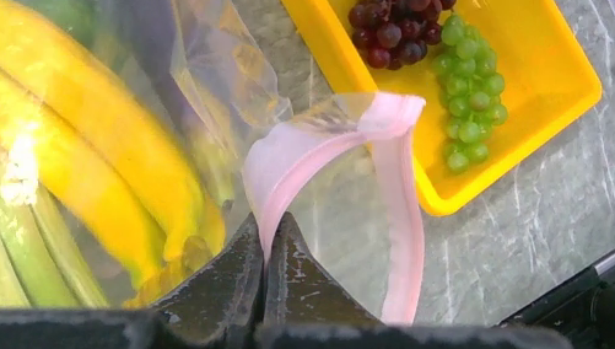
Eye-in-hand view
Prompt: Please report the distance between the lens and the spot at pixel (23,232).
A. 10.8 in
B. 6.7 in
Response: A. 10.8 in

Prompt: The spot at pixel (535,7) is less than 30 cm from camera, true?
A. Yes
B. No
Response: B. No

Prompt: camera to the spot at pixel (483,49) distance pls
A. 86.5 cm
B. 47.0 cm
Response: B. 47.0 cm

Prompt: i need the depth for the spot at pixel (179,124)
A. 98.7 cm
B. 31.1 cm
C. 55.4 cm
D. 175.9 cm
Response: B. 31.1 cm

